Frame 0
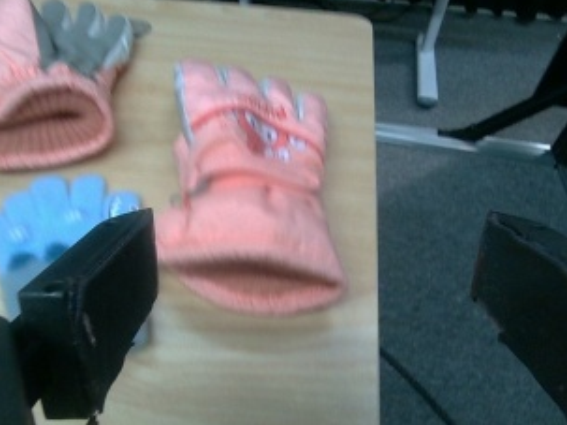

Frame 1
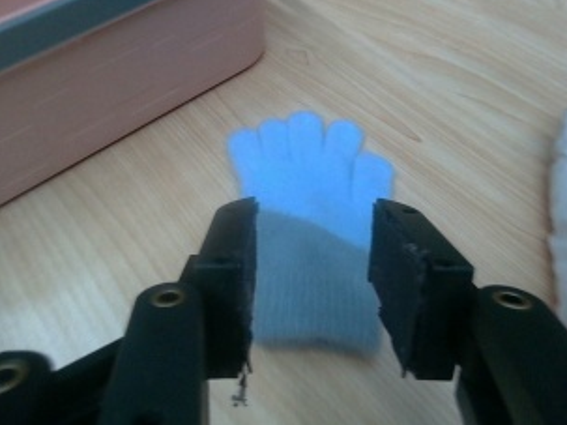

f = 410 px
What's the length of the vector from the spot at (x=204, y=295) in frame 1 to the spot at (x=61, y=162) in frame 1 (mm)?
Approx. 185 mm.
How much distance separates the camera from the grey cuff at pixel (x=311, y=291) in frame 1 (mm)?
Approx. 173 mm.
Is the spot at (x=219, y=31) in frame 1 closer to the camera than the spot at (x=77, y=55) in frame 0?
Yes.
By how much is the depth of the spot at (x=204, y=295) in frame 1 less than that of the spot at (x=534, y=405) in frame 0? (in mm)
685 mm.
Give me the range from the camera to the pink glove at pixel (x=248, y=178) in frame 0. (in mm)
Approx. 200 mm.
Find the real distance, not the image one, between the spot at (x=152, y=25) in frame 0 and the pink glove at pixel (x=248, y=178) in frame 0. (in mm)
Approx. 305 mm.
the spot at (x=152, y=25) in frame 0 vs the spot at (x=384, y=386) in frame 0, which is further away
The spot at (x=384, y=386) in frame 0.
